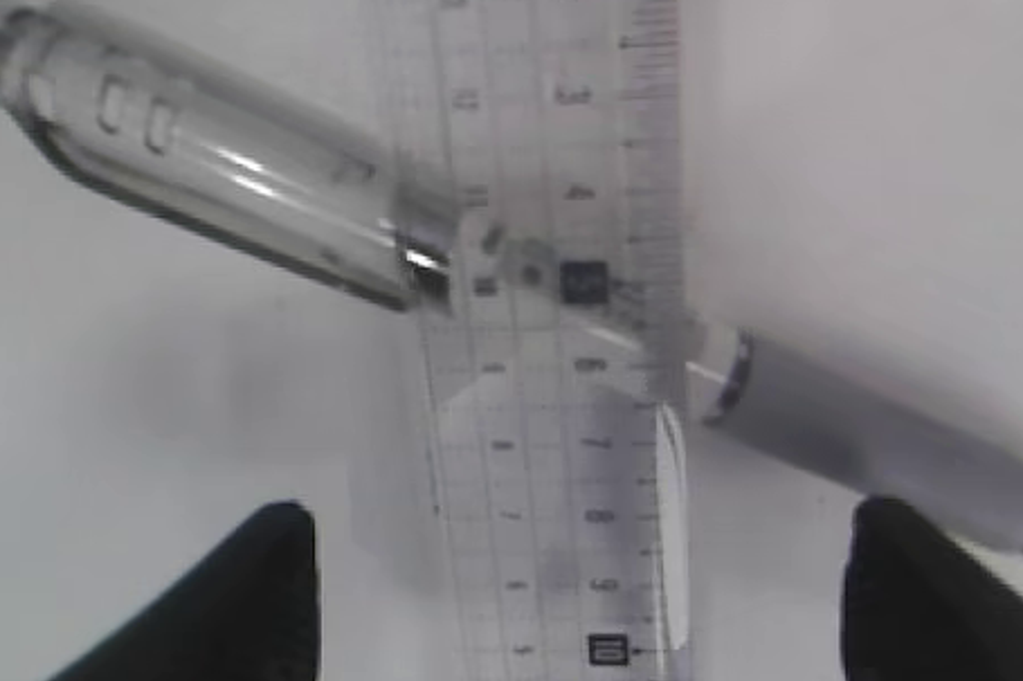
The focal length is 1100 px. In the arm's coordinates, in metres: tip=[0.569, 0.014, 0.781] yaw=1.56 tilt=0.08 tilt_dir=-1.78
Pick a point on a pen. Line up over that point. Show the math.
Pen: pixel (133, 113)
Spot straight below the gripper: (586, 545)
Error right in the picture ≈ -0.046 m
Error up in the picture ≈ 0.050 m
Picture right, in the arm's axes = (cos(yaw), sin(yaw)) = (cos(1.56), sin(1.56)) = (0.011, 1.000)
Picture up, in the arm's axes = (-sin(yaw), cos(yaw)) = (-1.000, 0.011)
Move = error right · picture right + error up · picture up = -0.046 · (0.011, 1.000) + 0.050 · (-1.000, 0.011) = (-0.051, -0.045) m
Target = tip + move = (0.569, 0.014) + (-0.051, -0.045) = (0.518, -0.031) m
Distance to move = √((-0.051)² + (-0.045)²) = 0.068 m
Lined up already (within 0.02 m)? 0.068 ≥ 0.02, so no
